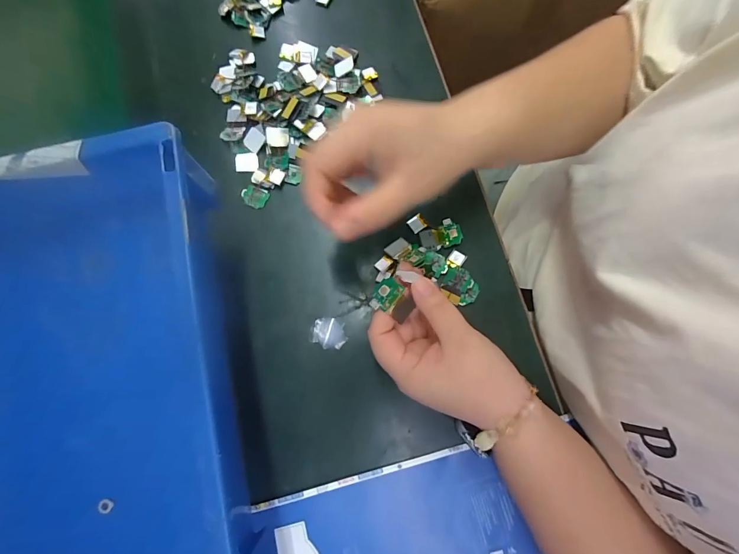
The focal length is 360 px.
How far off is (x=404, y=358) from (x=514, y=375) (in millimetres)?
79

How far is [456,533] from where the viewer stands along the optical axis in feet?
0.97

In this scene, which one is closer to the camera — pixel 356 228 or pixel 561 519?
pixel 356 228

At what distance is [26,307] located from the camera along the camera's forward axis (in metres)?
0.27

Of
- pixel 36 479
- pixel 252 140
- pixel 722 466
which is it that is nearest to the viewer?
pixel 722 466

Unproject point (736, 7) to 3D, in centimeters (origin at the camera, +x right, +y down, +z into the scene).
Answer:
(21.3, -15.6, 20.8)

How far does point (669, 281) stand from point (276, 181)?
316 millimetres

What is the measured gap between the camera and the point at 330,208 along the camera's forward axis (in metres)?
0.22

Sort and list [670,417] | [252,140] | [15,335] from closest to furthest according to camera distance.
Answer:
[670,417] < [15,335] < [252,140]

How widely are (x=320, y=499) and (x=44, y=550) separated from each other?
0.586 feet

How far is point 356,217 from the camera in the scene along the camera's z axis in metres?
0.22

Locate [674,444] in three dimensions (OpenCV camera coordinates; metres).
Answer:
(0.162, 0.089, 0.190)

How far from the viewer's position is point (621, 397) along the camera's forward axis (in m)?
0.22

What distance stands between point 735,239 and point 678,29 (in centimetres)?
16.7

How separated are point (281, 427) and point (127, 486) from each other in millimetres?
113

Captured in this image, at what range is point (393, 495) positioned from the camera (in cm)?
29.9

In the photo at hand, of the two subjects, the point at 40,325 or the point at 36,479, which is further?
the point at 40,325

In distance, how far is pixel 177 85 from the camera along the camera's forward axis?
1.270 feet

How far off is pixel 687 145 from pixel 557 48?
0.468 feet

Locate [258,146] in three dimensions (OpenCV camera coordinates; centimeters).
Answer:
(-11.1, -13.1, 35.8)

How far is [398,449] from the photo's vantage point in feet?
1.01

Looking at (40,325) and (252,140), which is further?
(252,140)

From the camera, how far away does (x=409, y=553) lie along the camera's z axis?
294mm
